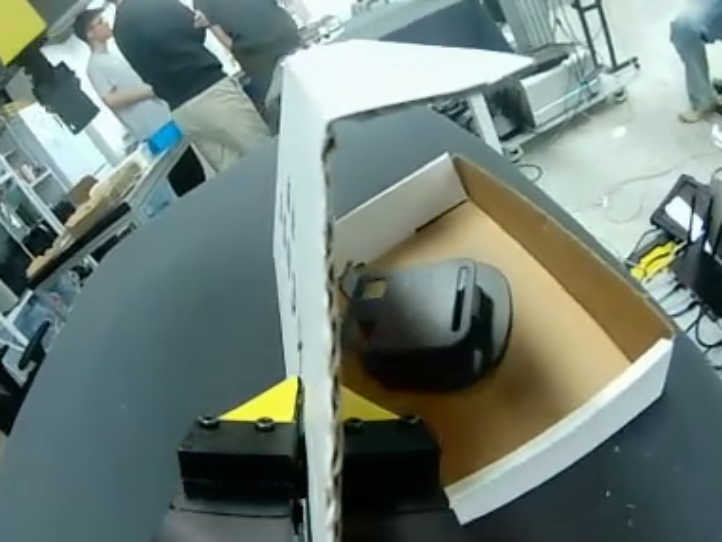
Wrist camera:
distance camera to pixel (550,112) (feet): 4.8
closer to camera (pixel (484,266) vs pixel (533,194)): pixel (484,266)
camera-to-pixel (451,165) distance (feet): 0.9
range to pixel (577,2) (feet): 4.6
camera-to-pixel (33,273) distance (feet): 4.2
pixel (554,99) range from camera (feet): 4.7
